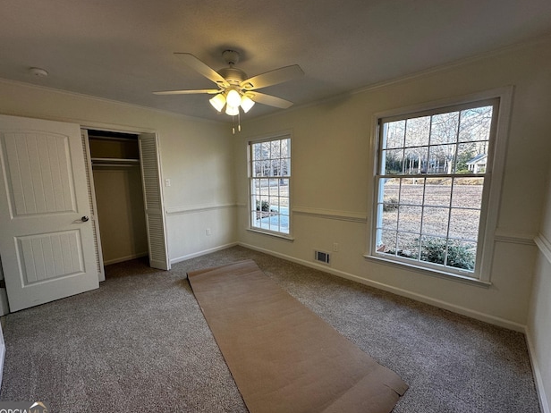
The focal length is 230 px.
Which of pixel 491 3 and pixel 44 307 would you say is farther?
pixel 44 307

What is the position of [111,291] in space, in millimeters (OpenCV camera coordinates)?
(-1993, 1036, 2770)

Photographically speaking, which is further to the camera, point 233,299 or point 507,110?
point 233,299

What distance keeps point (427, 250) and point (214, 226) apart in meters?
3.27

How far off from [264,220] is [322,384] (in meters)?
2.90

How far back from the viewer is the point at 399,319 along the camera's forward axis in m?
2.21

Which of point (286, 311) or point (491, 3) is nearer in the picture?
point (491, 3)

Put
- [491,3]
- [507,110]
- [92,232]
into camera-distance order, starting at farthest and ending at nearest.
[92,232] → [507,110] → [491,3]

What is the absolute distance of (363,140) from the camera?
2.79 m

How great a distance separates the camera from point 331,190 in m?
3.15

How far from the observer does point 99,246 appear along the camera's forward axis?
3045mm

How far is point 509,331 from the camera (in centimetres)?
203

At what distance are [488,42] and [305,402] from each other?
9.44ft

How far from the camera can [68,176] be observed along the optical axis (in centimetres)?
263

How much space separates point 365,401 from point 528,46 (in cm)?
281

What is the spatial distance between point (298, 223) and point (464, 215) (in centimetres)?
199

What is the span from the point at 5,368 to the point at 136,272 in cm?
178

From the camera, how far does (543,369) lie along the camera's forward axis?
148cm

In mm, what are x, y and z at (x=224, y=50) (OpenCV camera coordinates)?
(-405, -1239, 1848)

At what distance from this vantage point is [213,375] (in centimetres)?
159

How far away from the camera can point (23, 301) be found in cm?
238

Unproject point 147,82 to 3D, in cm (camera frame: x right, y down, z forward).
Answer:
(-137, -131, 245)

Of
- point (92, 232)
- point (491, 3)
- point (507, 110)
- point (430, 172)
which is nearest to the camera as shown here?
point (491, 3)
